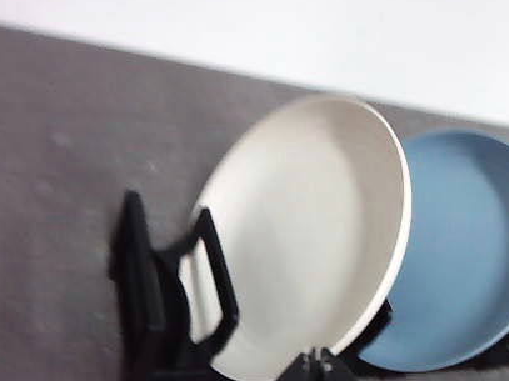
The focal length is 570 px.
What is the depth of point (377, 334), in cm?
42.1
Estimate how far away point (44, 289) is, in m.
0.403
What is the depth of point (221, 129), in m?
0.644
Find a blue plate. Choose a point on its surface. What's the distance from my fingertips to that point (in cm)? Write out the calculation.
Where the fingertips would meet: at (315, 368), depth ≈ 13.3 cm
Blue plate: at (474, 267), depth ≈ 43.1 cm
Forward = object depth - fingertip depth = 43.1 - 13.3 = 29.8 cm
Right of the fingertips ≈ 12.0 cm
Down from the fingertips ≈ -1.6 cm
Distance = √(forward² + right² + down²) = √(29.8² + 12.0² + (-1.6)²) = 32.2 cm
